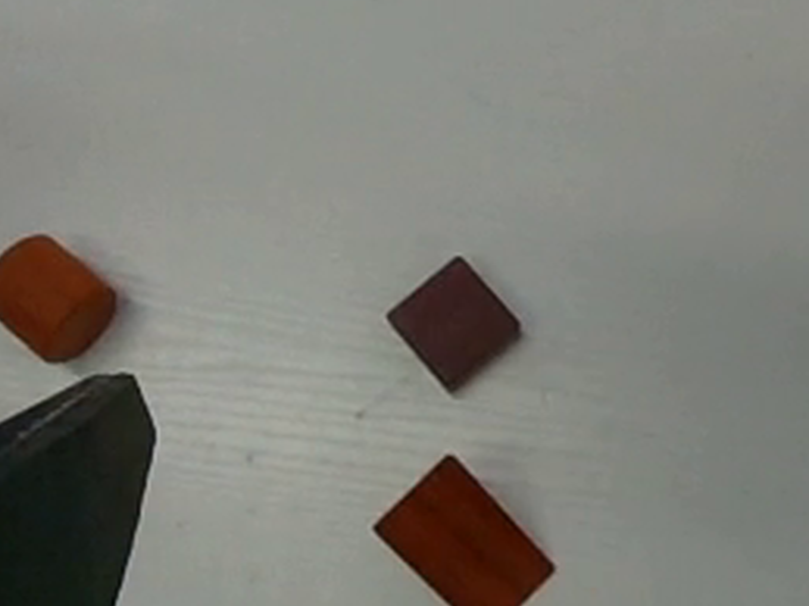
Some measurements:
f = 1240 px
how wide the glossy reddish-brown block at (448,532) is (millimeters)? No need to be exact. 28 mm
